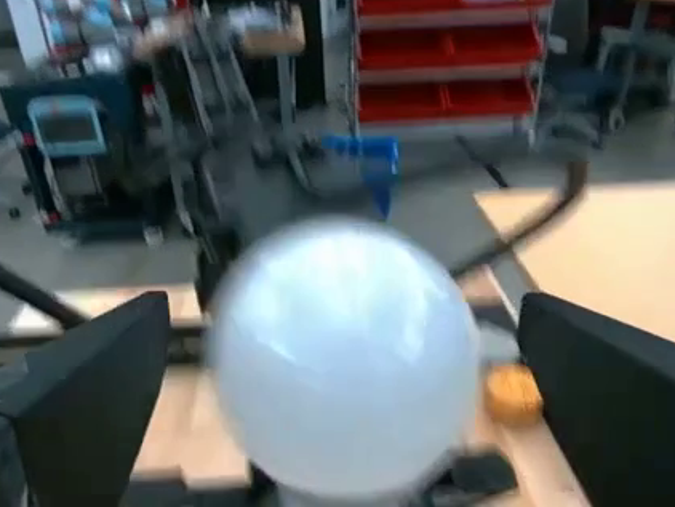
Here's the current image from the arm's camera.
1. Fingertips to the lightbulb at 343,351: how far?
The lightbulb at 343,351 is 0.3 inches away.
